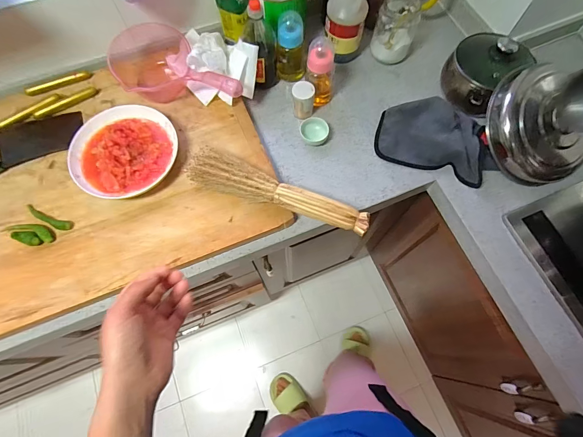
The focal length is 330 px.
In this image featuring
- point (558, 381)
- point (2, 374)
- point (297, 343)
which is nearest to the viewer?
point (558, 381)

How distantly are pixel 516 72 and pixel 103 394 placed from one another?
2.626 ft

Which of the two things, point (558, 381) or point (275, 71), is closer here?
point (558, 381)

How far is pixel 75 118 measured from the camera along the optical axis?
73.1cm

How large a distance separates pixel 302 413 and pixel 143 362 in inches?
36.53

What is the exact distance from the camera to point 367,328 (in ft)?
4.510

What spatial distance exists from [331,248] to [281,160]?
1.883 ft

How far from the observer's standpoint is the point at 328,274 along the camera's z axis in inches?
54.60

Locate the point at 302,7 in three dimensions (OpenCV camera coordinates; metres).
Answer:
(0.022, -0.443, 0.691)

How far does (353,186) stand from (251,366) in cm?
96.2

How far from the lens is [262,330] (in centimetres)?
135.4

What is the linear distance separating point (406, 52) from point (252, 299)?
91.7 centimetres

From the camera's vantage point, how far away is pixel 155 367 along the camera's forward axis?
327 millimetres

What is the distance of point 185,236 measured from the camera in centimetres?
61.6

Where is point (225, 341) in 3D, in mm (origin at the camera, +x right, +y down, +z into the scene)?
(-262, 492, 1319)

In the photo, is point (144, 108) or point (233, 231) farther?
point (144, 108)

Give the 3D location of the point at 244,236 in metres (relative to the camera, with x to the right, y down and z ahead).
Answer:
(-0.089, 0.033, 0.619)

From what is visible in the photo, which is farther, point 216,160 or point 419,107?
point 419,107

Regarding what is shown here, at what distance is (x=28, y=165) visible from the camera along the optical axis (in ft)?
2.202

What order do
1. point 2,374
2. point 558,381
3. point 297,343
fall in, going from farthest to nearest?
point 297,343
point 2,374
point 558,381

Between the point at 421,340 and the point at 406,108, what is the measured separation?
84.5 cm

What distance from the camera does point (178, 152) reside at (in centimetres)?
66.1

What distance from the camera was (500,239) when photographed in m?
0.644
